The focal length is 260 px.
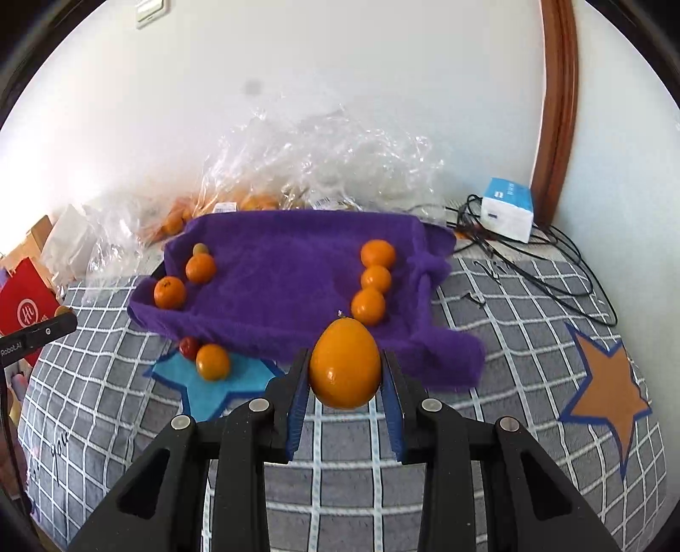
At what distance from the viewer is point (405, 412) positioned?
0.07 meters

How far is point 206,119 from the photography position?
0.37 m

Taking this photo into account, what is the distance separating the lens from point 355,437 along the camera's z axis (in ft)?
0.57

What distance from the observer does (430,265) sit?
0.24 meters

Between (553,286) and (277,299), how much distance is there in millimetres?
348

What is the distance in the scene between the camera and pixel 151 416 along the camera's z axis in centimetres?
17.2

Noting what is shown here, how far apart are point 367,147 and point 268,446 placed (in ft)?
1.32

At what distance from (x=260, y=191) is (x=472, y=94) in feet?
1.42

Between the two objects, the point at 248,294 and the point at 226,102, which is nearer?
the point at 248,294

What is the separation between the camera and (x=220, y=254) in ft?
1.12

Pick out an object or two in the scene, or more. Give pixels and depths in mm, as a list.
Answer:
- oval orange fruit (344, 368): 99 mm
- purple towel (288, 272): 306 mm

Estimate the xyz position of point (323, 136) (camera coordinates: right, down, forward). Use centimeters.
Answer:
(-3.6, -25.6, 38.5)

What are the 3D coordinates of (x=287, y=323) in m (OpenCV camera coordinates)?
(-0.056, 0.034, 0.250)

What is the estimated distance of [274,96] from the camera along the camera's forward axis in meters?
0.36

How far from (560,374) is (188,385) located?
360mm

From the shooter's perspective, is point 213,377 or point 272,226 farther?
point 272,226

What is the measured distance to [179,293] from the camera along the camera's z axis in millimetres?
258

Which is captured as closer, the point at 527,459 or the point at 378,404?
the point at 527,459
